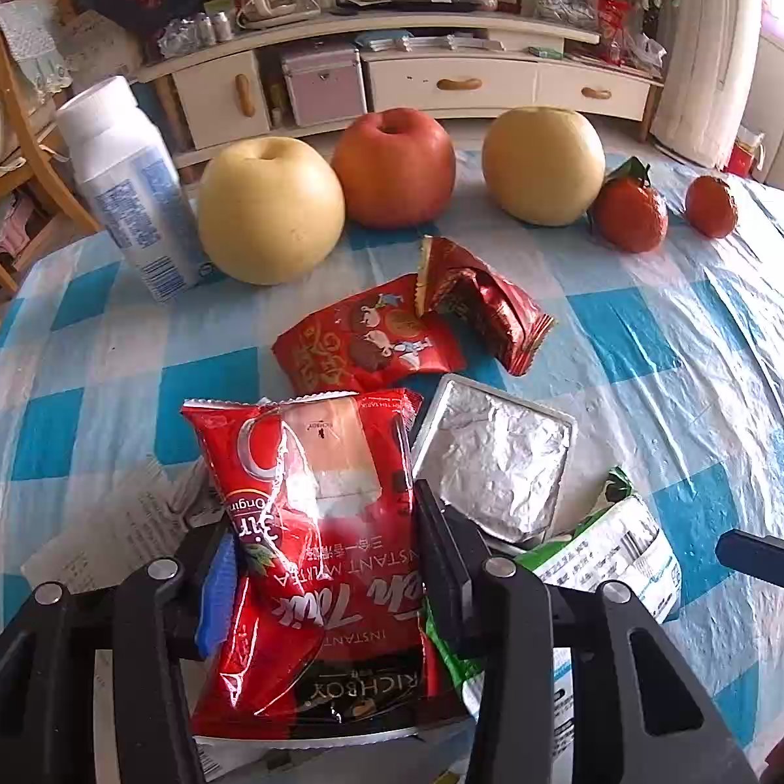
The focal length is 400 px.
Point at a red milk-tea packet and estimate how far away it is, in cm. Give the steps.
Pixel: (368, 340)
Edges: (291, 378), (440, 319)
Span in the image = √((440 - 291)² + (378 - 319)²) = 160 px
Physical span ≈ 7.0 cm
Distance = focal length × physical span / span in the image = 400 × 7.0 / 160 = 17.5 cm
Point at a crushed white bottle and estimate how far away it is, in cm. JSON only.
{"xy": [125, 172], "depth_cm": 15.0}
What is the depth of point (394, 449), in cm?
11.4
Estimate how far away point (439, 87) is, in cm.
91.8
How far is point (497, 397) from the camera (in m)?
0.157
